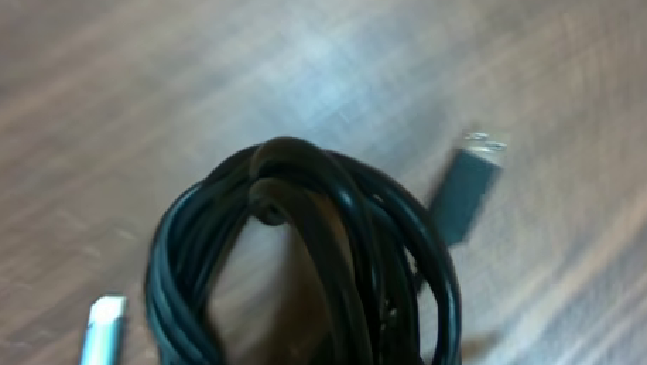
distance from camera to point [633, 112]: 16 cm.
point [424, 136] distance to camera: 16 cm.
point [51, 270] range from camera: 17 cm.
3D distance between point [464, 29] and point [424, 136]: 4 cm.
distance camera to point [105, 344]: 17 cm.
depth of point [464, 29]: 17 cm.
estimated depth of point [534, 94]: 16 cm.
